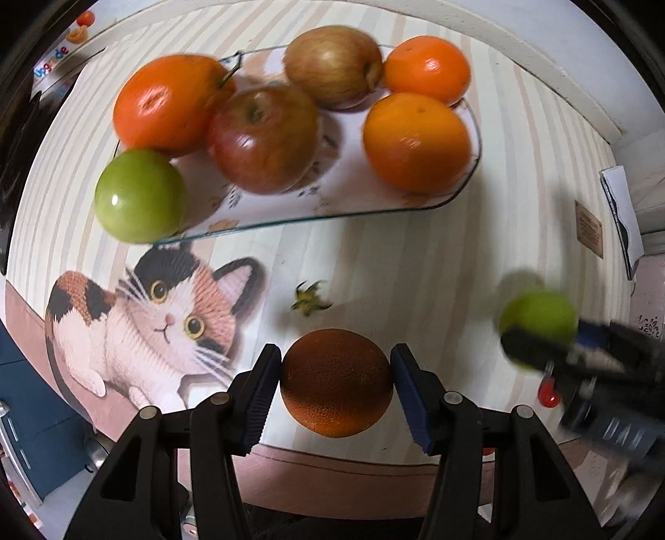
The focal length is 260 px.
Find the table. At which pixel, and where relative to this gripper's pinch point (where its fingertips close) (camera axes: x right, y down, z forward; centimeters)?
[415, 266], offset (5.3, -4.5, 2.9)

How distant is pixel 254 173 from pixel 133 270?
5.10 inches

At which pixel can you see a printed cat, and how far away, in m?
(154, 320), 0.149 m

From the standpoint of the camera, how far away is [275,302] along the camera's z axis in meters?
0.154

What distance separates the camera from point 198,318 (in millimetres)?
151

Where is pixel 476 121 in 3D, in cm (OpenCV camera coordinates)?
(12.8, -14.4, 16.9)

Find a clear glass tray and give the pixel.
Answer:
(464, 178)

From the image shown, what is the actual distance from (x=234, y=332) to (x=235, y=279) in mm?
34

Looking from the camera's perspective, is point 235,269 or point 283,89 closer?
point 283,89

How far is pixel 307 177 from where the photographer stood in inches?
5.91

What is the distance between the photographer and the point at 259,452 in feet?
0.488

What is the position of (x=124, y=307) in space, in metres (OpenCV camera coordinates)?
(-0.163, 0.020, 0.148)

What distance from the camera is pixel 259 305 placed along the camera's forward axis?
154 millimetres

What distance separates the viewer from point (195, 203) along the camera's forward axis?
0.476 feet

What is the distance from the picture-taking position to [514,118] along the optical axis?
173 millimetres

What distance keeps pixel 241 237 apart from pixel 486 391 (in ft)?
0.691

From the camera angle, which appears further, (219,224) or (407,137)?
(219,224)

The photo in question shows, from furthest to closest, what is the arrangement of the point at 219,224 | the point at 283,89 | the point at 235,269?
the point at 235,269 > the point at 219,224 > the point at 283,89

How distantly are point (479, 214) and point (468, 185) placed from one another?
0.079 feet

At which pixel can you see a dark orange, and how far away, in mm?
[335,382], 90 mm

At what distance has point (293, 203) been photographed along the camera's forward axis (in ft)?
0.472

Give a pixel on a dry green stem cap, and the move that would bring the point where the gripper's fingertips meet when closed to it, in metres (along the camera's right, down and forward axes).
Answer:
[310, 299], offset (-0.015, -0.024, 0.025)
